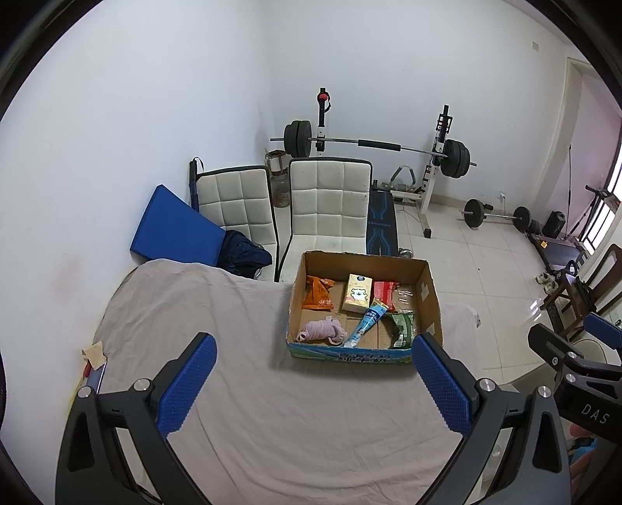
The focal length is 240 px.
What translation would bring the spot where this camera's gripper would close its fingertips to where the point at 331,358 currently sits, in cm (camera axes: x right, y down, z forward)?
(3.2, 15.9, 31.7)

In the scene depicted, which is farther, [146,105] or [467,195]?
[467,195]

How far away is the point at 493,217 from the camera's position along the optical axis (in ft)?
6.337

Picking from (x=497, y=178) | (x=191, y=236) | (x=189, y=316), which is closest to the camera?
(x=189, y=316)

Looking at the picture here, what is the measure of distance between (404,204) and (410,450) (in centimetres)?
203.8

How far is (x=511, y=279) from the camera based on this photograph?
55.95 inches

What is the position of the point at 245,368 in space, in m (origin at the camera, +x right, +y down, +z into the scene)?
(-0.148, 0.229, 0.457)

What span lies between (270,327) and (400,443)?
0.386m

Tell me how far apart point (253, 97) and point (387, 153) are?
1.137 m

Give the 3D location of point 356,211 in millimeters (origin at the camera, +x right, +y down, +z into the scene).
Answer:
(188, -226, 1056)

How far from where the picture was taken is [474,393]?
6.1cm

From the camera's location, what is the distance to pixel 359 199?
101.6cm

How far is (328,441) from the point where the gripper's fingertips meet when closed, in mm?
380

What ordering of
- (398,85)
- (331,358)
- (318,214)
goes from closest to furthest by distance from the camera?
(331,358)
(318,214)
(398,85)

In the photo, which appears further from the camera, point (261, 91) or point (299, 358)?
point (261, 91)

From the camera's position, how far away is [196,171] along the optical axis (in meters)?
0.883

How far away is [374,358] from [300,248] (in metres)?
0.738

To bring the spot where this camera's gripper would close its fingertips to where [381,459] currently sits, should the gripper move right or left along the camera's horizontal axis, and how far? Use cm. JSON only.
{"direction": "right", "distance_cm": 12.6}

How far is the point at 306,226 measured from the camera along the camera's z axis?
3.684 feet

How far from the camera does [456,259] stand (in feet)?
5.161

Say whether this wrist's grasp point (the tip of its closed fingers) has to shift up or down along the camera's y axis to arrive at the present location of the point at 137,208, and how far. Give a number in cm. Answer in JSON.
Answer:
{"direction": "up", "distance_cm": 21.0}

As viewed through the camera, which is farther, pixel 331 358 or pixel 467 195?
pixel 467 195

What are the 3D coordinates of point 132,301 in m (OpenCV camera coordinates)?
(-0.523, 0.114, 0.526)

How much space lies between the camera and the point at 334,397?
1.373ft

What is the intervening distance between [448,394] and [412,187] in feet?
7.010

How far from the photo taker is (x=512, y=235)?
177.3cm

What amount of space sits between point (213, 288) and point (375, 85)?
5.809 feet
